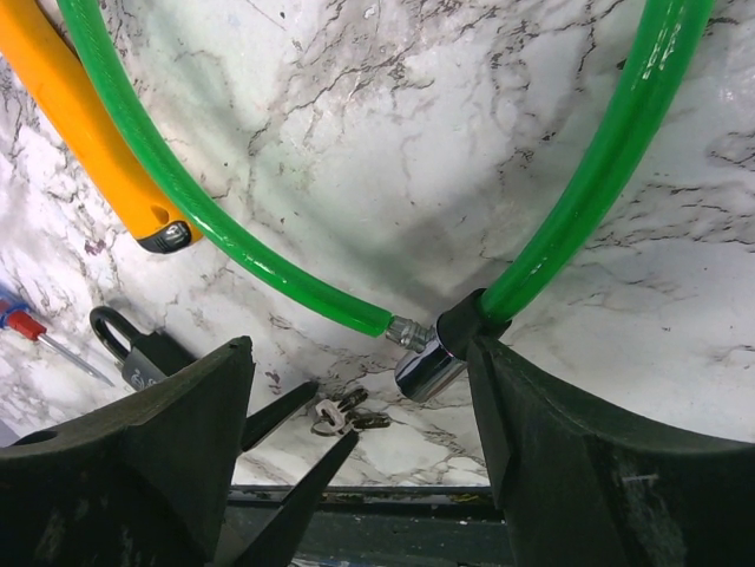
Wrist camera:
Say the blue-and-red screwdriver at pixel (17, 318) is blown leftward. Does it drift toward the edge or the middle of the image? the edge
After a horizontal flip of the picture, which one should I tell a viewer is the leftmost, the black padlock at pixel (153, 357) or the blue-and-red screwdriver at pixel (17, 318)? the black padlock
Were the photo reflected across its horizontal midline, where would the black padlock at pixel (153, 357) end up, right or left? left
